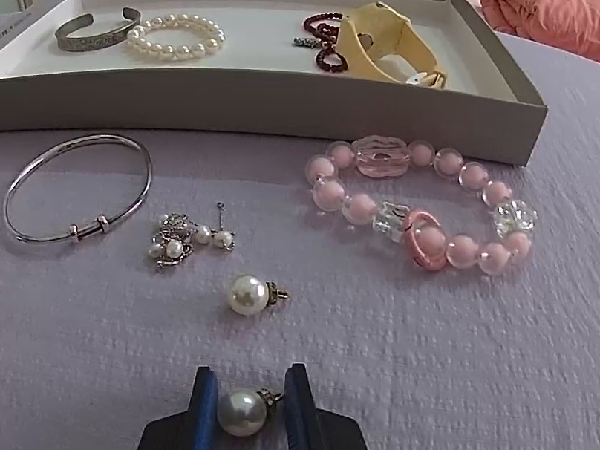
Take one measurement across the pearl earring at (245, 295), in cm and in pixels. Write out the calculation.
Actual size ≈ 1.5 cm
Edge pixels: (228, 304), (272, 282)
Size in pixels = √((272 − 228)² + (304 − 282)²) = 49 px
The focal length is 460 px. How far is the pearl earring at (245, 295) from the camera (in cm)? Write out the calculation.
Distance from the camera = focal length × actual size ÷ size in pixels = 460 × 1.5 ÷ 49 = 14.1 cm
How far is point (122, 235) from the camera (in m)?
0.170
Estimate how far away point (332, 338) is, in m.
0.140
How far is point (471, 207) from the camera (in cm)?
17.6
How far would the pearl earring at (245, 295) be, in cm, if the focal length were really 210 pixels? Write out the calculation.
Distance from the camera = focal length × actual size ÷ size in pixels = 210 × 1.5 ÷ 49 = 6.4 cm
